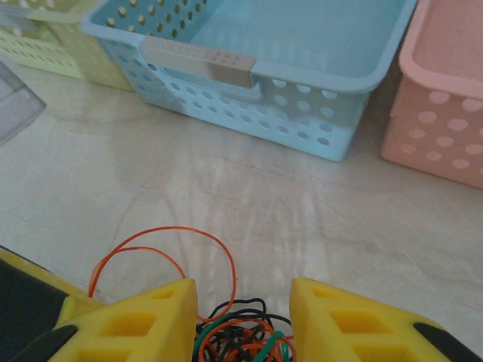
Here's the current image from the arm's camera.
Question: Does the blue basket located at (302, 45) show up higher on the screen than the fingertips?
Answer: yes

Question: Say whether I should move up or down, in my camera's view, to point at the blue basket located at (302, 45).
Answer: up

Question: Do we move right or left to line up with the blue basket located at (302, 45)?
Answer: right

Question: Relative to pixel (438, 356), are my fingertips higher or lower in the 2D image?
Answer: higher

